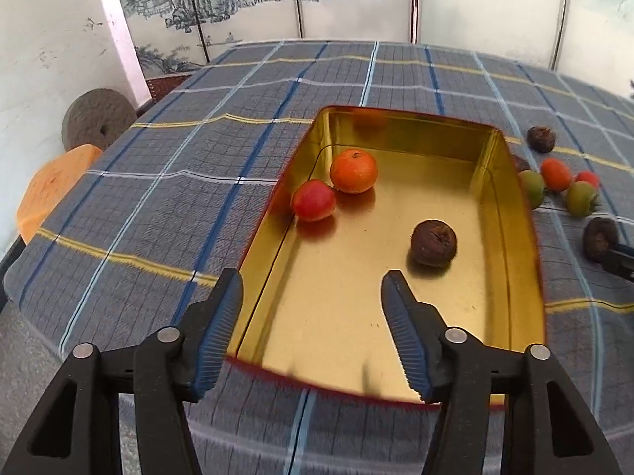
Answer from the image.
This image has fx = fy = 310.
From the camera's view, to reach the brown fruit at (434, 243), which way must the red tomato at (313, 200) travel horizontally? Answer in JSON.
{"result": "right"}
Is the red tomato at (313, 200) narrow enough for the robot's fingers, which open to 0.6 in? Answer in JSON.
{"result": false}
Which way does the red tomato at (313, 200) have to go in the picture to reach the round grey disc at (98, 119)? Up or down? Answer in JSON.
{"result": "up"}
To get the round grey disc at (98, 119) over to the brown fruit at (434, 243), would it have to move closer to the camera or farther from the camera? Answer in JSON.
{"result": "closer"}
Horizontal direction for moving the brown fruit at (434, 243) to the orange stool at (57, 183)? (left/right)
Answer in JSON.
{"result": "left"}
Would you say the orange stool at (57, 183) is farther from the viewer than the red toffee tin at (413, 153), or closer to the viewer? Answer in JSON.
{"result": "farther"}
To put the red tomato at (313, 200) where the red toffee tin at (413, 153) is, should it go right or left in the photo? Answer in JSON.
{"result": "right"}
